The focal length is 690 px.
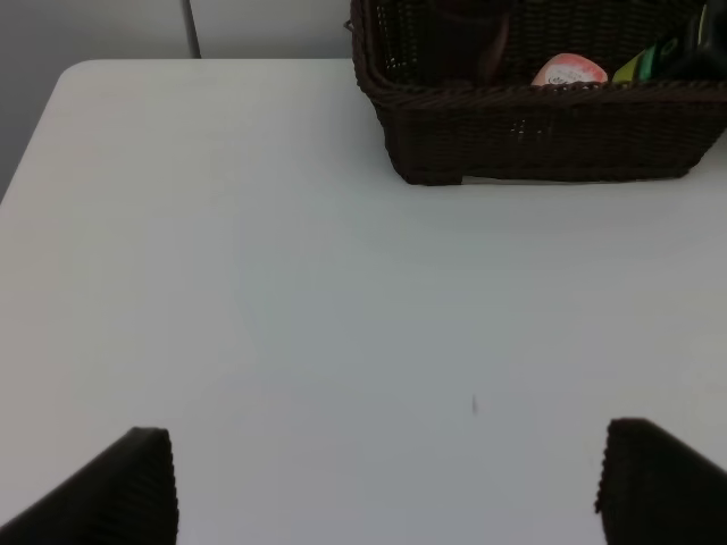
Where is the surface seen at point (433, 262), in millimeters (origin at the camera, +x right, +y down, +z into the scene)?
(53, -5, 510)

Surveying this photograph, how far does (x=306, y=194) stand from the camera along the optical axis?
1.830 feet

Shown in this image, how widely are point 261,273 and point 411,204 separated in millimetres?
134

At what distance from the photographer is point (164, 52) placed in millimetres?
711

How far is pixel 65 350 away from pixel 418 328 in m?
0.235

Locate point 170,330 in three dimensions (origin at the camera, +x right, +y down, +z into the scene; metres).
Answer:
(-0.130, 0.042, 0.470)

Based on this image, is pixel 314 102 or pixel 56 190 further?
pixel 314 102

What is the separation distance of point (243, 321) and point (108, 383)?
0.093m

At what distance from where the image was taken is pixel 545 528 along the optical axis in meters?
0.384

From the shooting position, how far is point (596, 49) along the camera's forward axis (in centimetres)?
63.6

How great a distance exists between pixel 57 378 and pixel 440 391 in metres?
0.245

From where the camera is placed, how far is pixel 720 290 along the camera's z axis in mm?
493

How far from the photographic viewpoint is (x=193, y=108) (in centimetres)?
63.2

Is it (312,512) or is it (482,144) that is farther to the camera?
(482,144)

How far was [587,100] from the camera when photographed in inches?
18.26

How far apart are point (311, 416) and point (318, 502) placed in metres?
0.054

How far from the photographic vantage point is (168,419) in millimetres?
427

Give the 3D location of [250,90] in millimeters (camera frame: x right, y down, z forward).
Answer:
(-105, -168, 651)

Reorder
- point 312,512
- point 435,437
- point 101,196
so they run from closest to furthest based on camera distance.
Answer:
point 312,512
point 435,437
point 101,196

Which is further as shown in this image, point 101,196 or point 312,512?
point 101,196

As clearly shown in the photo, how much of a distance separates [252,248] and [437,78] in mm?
216

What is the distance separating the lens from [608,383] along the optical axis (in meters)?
0.444

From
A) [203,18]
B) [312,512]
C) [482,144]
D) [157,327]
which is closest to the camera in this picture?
[312,512]
